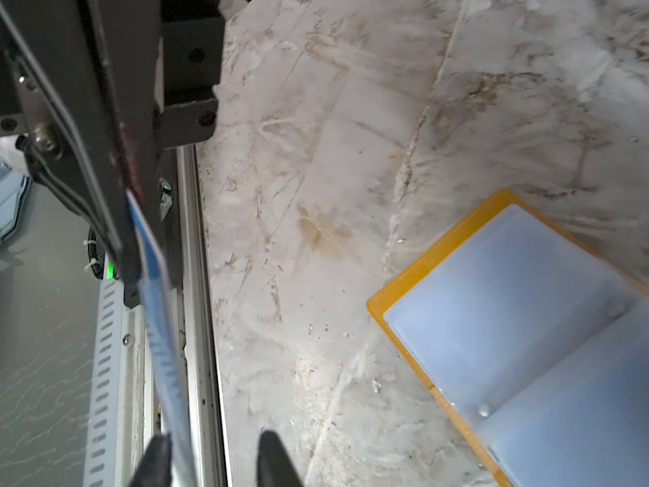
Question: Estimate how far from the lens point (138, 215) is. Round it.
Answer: About 9 cm

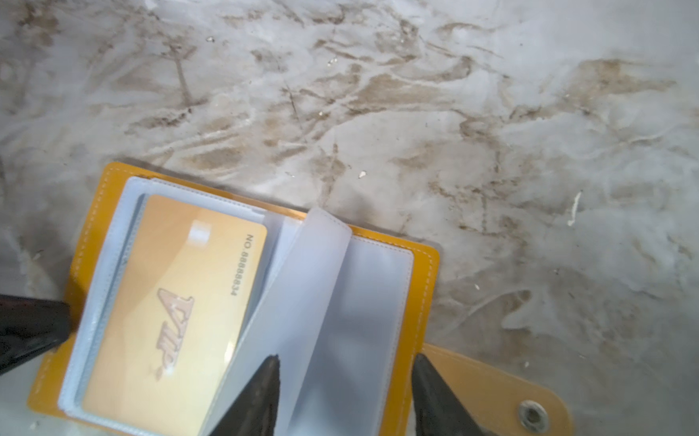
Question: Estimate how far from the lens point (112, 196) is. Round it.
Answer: About 12 cm

